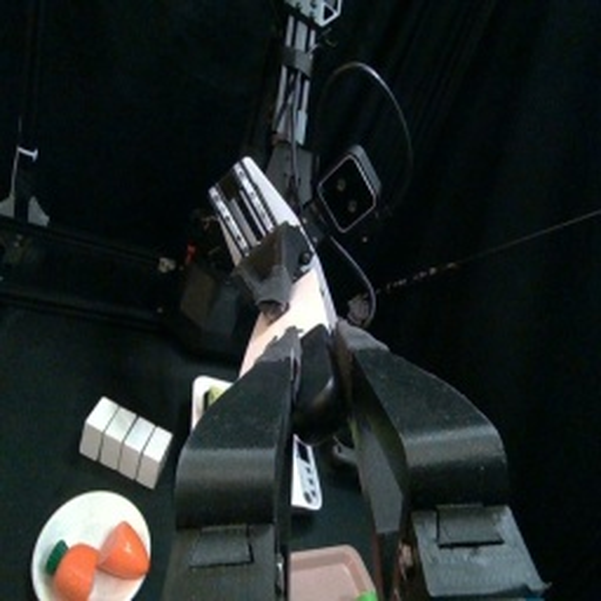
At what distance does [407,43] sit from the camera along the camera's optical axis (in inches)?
20.64

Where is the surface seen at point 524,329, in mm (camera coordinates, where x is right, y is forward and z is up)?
(336, 548, -32)

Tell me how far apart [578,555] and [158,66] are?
76.2cm

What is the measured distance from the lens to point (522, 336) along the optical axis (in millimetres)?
551

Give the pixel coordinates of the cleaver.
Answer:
(306, 304)

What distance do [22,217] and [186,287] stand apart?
0.801 feet

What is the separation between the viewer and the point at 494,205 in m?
0.567

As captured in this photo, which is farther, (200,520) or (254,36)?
(254,36)

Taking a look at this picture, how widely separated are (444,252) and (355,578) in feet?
1.348

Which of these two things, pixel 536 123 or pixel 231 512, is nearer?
pixel 231 512

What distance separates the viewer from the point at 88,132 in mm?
497

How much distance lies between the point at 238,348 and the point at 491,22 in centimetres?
51.9

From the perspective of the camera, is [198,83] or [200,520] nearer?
[200,520]

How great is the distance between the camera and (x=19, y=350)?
1.393ft

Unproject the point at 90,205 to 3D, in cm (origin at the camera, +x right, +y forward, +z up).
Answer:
(-30.5, 53.2, 10.5)

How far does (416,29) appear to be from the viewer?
0.519 meters

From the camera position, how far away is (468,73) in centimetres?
56.6

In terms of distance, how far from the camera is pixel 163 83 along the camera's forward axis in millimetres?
497
